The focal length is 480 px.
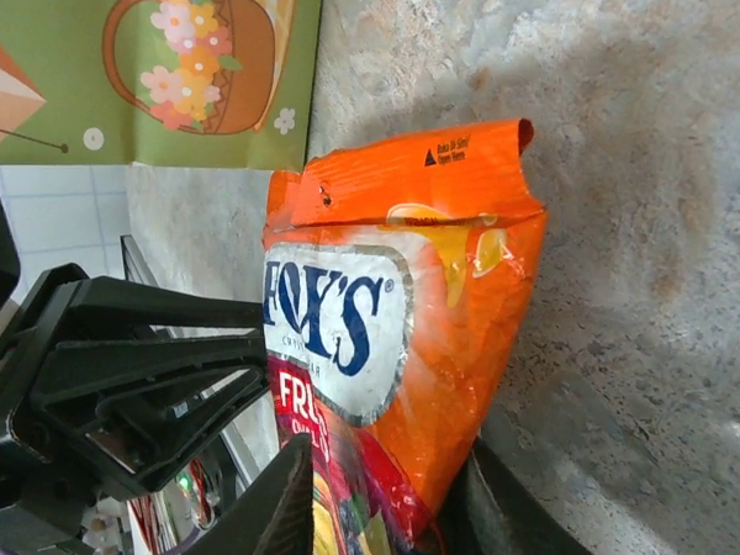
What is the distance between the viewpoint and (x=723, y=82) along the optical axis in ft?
0.215

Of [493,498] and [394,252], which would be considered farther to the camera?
[394,252]

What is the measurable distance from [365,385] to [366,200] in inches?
1.52

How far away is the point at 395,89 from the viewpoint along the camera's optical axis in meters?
0.124

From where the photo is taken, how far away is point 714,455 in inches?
2.90

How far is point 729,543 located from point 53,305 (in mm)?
204

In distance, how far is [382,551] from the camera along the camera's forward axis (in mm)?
98

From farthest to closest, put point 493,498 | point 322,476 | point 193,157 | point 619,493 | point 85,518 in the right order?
point 85,518 → point 193,157 → point 322,476 → point 619,493 → point 493,498

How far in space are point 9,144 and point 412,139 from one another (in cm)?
10.5

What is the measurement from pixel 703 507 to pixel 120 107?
156mm

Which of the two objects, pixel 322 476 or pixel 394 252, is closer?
pixel 394 252

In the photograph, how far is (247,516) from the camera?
2.46 inches

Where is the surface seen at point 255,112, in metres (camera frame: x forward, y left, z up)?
(0.147, 0.035, 0.050)

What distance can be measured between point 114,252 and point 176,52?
57.5cm

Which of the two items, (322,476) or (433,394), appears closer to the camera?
(433,394)

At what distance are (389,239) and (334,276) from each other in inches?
0.80

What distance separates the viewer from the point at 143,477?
17.5 centimetres

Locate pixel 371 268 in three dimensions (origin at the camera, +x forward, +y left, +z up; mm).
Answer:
(95, 0, 2)

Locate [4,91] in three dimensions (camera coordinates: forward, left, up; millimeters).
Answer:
(114, 87, 44)

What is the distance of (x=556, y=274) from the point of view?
9.3 centimetres

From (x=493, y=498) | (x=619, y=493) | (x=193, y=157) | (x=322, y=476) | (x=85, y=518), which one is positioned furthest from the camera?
(x=85, y=518)

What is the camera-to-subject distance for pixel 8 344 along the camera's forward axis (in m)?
0.168

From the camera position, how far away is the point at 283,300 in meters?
0.136
